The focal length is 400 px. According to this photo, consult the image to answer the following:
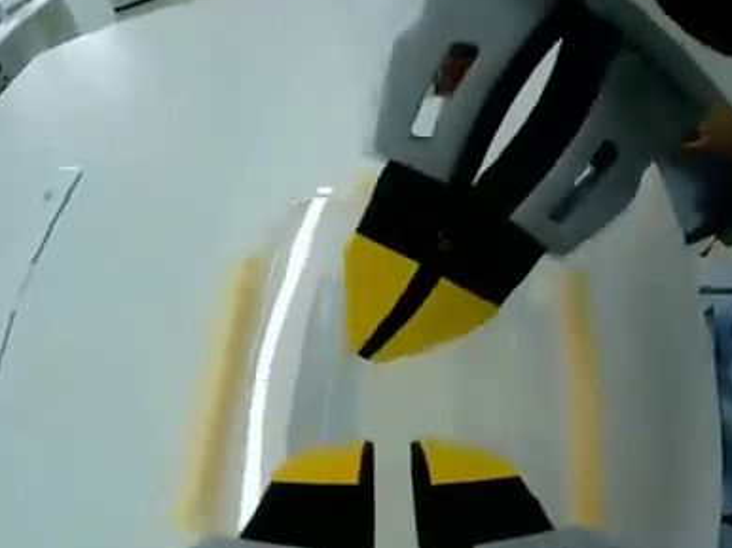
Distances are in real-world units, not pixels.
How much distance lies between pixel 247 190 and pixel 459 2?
0.254 m

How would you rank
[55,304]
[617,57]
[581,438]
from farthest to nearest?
[55,304] > [581,438] > [617,57]

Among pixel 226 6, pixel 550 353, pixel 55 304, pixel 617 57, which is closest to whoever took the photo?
pixel 617 57

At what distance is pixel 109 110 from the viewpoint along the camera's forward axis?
0.410 metres

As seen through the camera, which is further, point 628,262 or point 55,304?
point 55,304

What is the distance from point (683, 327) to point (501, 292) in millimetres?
199

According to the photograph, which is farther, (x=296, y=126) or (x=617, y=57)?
(x=296, y=126)

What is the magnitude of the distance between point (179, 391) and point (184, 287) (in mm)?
76

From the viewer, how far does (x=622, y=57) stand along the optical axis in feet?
0.241

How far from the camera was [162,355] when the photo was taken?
0.241m

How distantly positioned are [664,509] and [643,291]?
0.481 feet

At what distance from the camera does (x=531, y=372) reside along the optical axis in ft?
0.694

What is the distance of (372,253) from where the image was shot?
0.113 metres

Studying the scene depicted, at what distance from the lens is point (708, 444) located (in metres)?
0.166

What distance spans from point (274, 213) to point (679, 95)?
262 mm

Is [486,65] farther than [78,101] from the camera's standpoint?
No

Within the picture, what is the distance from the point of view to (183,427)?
0.711 feet

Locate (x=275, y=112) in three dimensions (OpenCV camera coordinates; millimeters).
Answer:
(-86, -150, 350)

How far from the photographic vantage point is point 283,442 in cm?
20.8

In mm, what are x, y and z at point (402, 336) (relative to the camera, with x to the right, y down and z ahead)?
(12, 20, 129)

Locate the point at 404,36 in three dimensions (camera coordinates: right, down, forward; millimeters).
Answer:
(9, -57, 84)

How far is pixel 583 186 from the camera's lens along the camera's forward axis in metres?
0.097

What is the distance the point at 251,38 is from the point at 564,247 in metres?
0.499
